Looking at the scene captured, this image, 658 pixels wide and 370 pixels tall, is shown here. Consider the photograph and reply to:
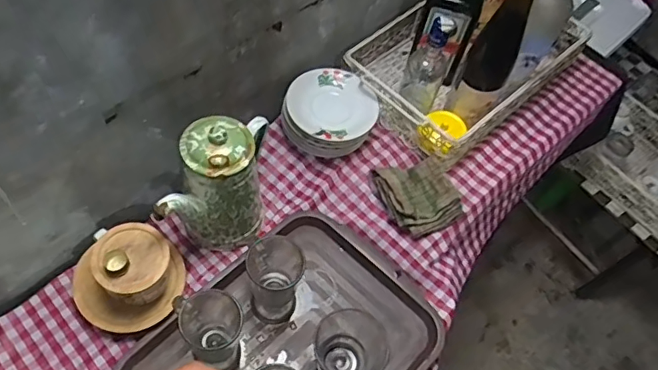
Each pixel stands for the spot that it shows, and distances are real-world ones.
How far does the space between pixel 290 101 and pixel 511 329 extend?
1.132 meters

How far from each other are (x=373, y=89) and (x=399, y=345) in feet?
1.343

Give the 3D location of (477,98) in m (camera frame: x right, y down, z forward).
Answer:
(0.236, -0.138, 0.874)

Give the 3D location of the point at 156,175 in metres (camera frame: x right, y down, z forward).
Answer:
(-0.268, -0.014, 0.778)

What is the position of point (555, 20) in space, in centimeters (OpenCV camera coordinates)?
(33.5, -24.3, 83.0)

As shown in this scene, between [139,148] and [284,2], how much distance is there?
0.951 feet

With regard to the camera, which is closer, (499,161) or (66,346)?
(66,346)

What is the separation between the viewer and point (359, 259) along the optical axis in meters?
0.817

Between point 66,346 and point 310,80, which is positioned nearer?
point 66,346

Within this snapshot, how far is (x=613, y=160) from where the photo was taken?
137.6cm

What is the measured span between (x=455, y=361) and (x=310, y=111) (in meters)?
1.007

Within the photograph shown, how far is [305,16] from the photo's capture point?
0.807 meters

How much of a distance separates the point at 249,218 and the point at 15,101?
36.2cm

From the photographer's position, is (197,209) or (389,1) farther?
(389,1)

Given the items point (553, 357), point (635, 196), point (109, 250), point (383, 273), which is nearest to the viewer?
point (109, 250)

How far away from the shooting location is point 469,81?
33.94 inches

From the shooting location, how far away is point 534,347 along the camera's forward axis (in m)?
1.591

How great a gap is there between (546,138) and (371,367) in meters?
0.540

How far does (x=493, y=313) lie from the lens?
162.6 cm

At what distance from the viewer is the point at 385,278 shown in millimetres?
805

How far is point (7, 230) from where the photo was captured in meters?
0.621

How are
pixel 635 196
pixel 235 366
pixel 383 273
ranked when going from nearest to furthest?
pixel 235 366, pixel 383 273, pixel 635 196

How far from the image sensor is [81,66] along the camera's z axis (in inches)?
21.35
